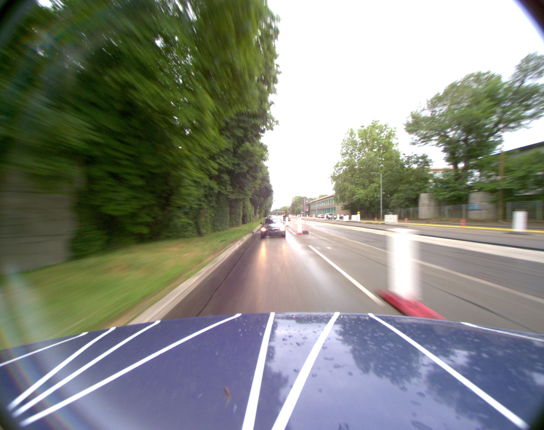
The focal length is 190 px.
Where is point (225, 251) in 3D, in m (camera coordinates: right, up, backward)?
(-2.05, -1.46, -8.23)

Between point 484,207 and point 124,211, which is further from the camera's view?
point 484,207

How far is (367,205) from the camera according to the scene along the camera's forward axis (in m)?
56.1

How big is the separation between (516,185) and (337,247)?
2543cm

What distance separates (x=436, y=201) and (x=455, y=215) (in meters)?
3.24

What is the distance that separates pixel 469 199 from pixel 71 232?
135 ft

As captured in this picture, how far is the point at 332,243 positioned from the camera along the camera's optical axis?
11.0 m

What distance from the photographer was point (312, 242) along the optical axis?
11.9 meters

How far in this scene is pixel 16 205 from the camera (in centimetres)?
630

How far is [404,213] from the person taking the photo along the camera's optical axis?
46.5 metres

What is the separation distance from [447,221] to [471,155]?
990cm

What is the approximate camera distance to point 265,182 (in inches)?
1771

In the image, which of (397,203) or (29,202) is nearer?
(29,202)

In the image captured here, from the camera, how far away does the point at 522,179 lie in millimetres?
20091

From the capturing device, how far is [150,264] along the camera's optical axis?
5.63 m

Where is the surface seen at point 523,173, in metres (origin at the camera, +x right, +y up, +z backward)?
(25.25, 4.41, -19.29)

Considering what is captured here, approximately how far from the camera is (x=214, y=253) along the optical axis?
297 inches

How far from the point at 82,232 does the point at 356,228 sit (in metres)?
21.2

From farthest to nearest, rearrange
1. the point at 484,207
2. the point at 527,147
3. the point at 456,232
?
the point at 527,147
the point at 484,207
the point at 456,232

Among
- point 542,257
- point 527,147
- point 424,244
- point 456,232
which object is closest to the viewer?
point 542,257

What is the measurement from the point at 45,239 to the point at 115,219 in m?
2.21

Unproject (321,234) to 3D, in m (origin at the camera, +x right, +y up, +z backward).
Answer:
(4.24, -1.49, -16.60)

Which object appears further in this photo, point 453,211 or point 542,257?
point 453,211
